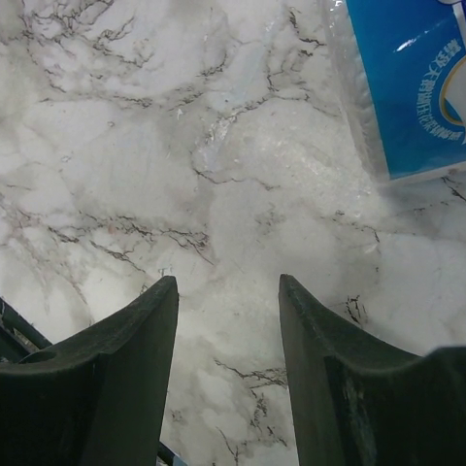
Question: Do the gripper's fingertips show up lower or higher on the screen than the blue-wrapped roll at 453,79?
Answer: Lower

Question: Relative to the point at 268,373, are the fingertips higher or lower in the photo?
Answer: Higher

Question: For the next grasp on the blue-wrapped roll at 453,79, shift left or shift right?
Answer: Right

